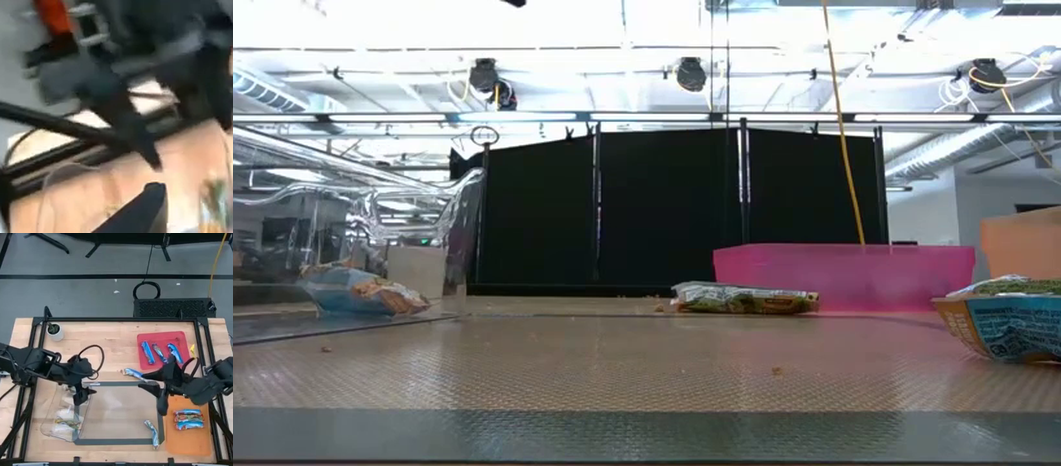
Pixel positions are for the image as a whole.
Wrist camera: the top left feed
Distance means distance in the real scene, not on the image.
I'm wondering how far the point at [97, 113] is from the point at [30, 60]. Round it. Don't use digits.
Two hundred fifty-six centimetres
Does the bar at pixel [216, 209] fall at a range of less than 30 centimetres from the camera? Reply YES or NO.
NO
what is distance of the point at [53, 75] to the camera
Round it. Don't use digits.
Twenty-eight centimetres
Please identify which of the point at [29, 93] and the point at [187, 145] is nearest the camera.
The point at [187, 145]
